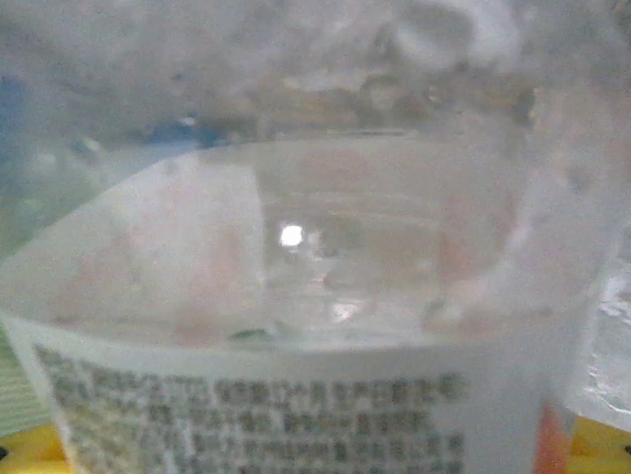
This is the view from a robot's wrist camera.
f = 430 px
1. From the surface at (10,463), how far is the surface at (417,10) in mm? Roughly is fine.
Somewhere around 159 mm.
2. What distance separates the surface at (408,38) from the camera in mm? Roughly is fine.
It's roughly 147 mm from the lens.
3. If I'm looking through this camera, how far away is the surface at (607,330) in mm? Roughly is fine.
Estimated at 170 mm.
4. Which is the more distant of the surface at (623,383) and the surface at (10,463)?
Farther: the surface at (623,383)
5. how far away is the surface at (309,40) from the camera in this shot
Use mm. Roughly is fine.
154 mm.
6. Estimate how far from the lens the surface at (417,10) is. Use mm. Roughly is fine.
Around 146 mm.
